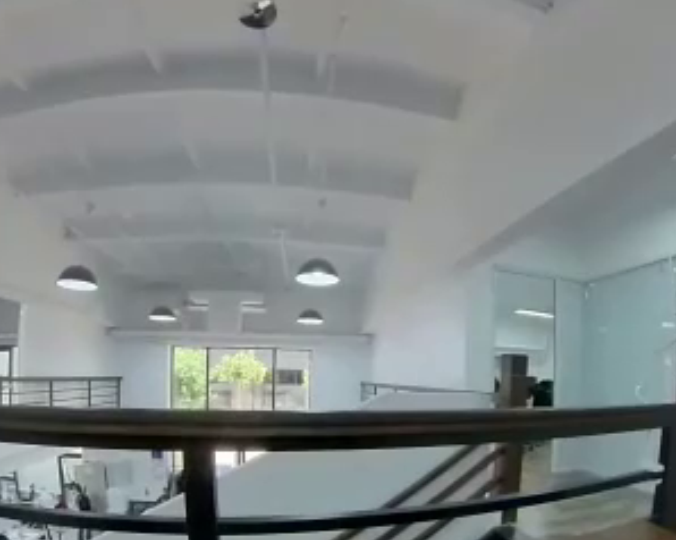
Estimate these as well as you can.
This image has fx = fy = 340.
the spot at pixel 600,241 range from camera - 3.52m
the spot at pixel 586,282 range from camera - 3.83m
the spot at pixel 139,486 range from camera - 7.11m
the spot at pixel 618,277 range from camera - 3.32m
